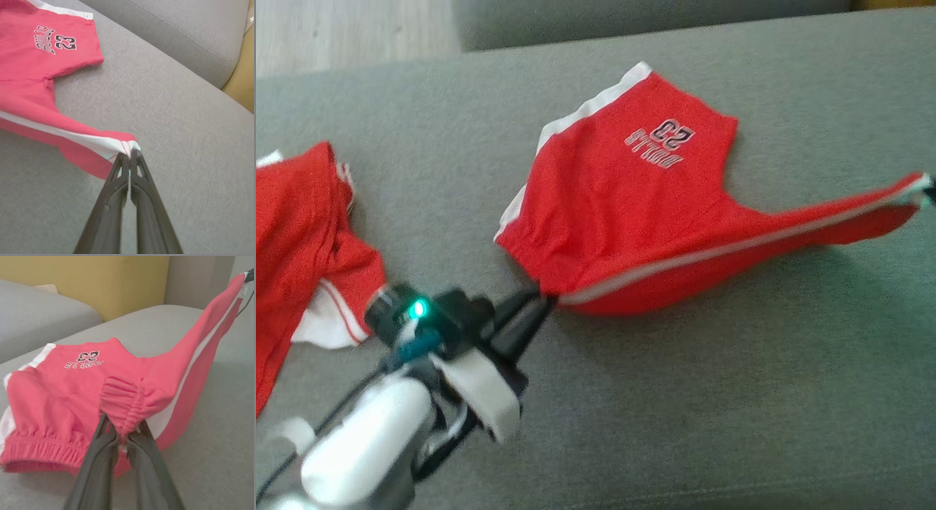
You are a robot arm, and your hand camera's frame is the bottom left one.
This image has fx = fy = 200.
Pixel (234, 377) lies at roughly 31.7 cm from the camera.
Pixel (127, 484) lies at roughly 17.4 cm from the camera.
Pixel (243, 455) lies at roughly 21.1 cm from the camera.
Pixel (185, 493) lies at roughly 17.5 cm from the camera.
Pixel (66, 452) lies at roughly 14.7 cm from the camera.
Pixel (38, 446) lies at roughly 14.8 cm from the camera.
